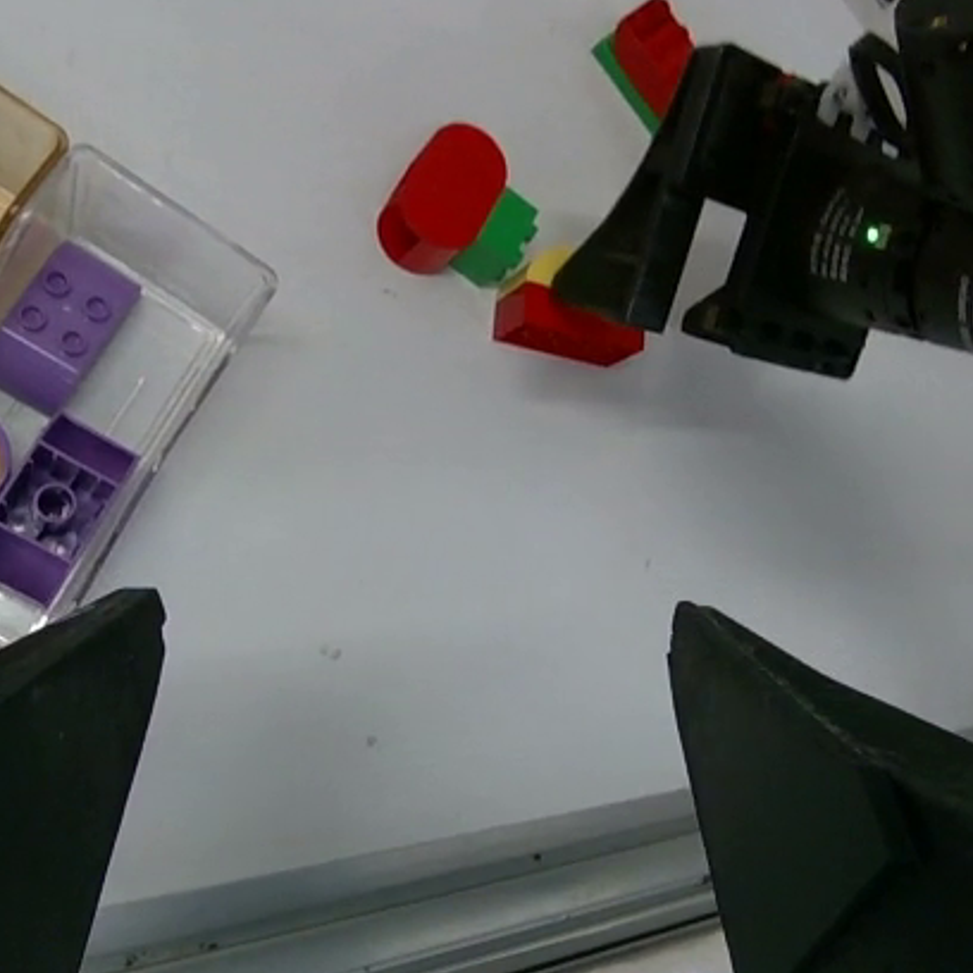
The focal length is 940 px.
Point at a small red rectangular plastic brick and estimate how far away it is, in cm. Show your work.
Position in the image: (652, 44)
Edge pixels: (627, 76), (689, 35)
Size in the image = √((689 − 627)² + (76 − 35)²) = 74 px
True size ≈ 3.7 cm
Distance from the camera = focal length × true size ÷ size in the image = 940 × 3.7 ÷ 74 = 47.0 cm
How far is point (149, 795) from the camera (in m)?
0.35
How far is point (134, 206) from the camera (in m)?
0.33
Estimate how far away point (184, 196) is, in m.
0.39
